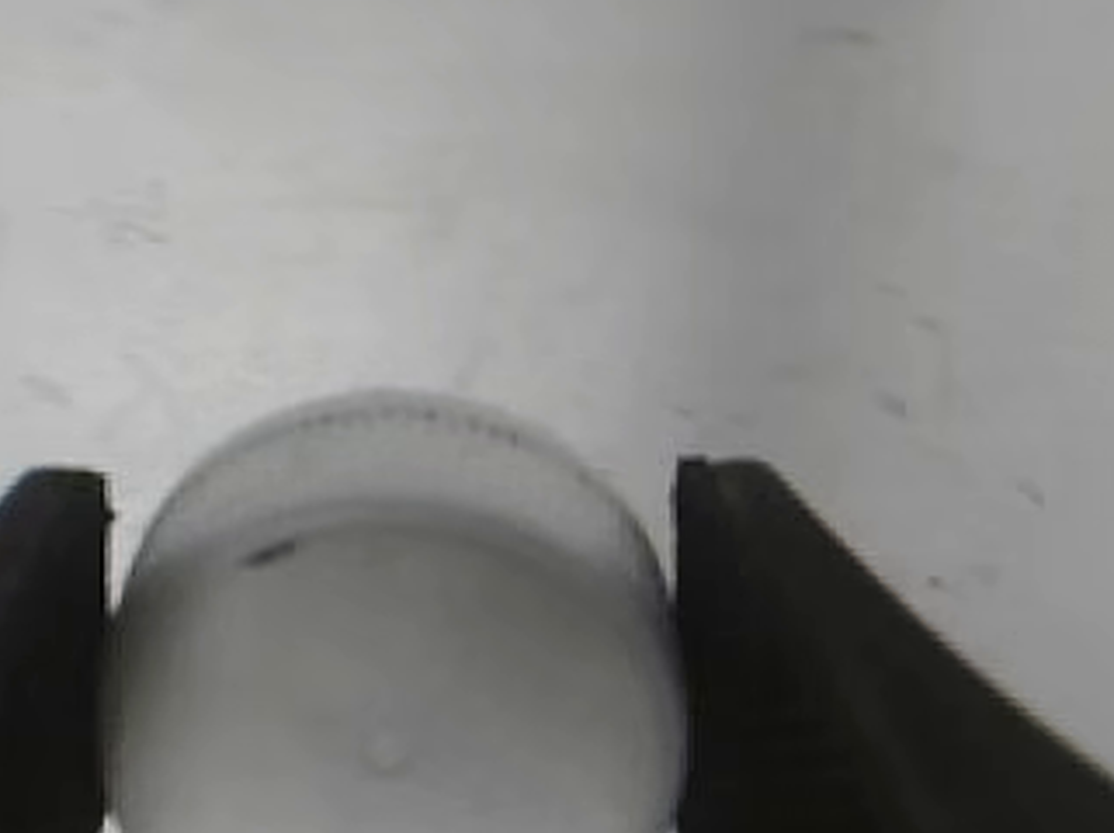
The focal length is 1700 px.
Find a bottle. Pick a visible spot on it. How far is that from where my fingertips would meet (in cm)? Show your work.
Where the fingertips would meet: pixel (397, 592), depth ~ 12.1 cm
Bottle: pixel (393, 734), depth ~ 10.4 cm
Ahead = object depth - fingertip depth = 10.4 - 12.1 = -1.7 cm
Right of the fingertips ~ 0.0 cm
Down from the fingertips ~ 0.5 cm
Straight-line distance = sqrt(ahead**2 + right**2 + down**2) = sqrt((-1.7)**2 + 0.0**2 + 0.5**2) = 1.8 cm
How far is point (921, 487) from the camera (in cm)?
27.8
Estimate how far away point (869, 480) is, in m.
0.277
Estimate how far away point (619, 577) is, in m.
0.108
